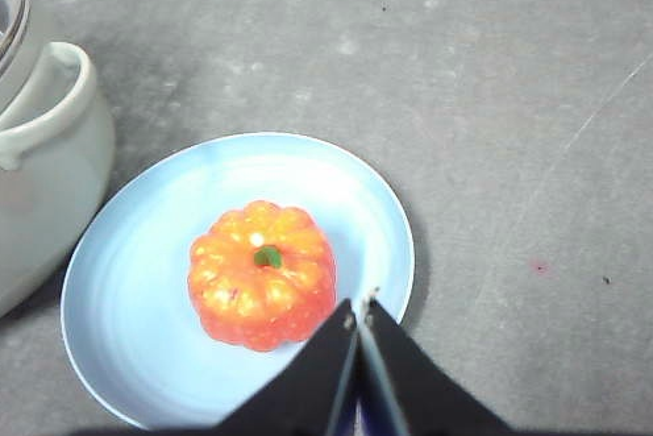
### Determine the physical width of the pumpkin.
A: 76 mm B: 146 mm
A: 76 mm

### Which one is closer up, the blue plate or the pumpkin?
A: the blue plate B: the pumpkin
B: the pumpkin

